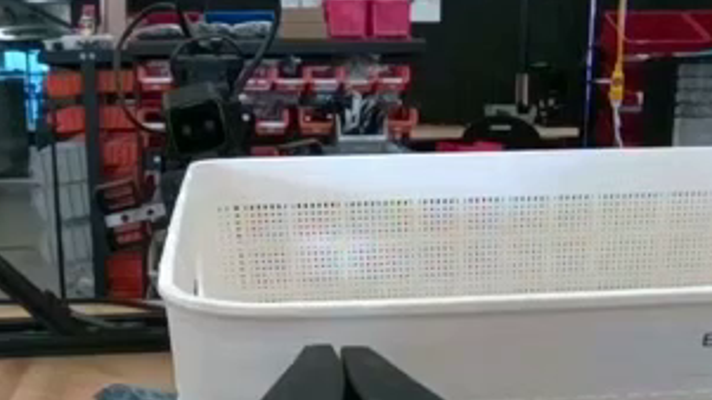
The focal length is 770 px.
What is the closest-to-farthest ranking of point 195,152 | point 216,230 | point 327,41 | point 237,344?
point 237,344, point 216,230, point 195,152, point 327,41

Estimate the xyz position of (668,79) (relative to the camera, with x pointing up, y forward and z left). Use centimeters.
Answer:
(36.6, 250.8, -94.6)

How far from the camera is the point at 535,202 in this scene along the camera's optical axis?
18.36 inches

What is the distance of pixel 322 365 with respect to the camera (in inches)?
3.70

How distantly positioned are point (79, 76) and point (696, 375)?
2.632 metres

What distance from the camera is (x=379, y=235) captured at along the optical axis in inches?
17.62

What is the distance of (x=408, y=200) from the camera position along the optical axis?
0.451 m

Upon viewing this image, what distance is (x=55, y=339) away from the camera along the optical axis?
2.359ft

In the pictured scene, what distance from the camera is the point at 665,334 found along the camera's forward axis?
6.46 inches

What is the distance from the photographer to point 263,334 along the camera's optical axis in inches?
5.93

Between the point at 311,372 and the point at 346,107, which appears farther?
the point at 346,107

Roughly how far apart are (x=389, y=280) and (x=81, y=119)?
7.714 feet

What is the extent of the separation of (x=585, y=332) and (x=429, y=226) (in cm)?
29.4

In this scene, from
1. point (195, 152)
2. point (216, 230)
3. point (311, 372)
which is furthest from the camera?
point (195, 152)

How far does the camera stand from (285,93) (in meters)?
2.315

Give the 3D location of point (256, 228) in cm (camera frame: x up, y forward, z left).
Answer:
(-1.6, 43.0, 5.7)

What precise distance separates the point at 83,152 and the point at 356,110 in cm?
96.6

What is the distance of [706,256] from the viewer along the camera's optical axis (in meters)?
0.483

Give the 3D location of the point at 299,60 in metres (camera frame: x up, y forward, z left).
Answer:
(0.417, 2.323, 0.177)

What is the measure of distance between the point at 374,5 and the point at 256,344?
2.258 metres

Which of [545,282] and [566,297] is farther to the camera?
[545,282]

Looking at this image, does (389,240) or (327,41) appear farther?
(327,41)

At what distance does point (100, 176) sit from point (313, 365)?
8.471 feet
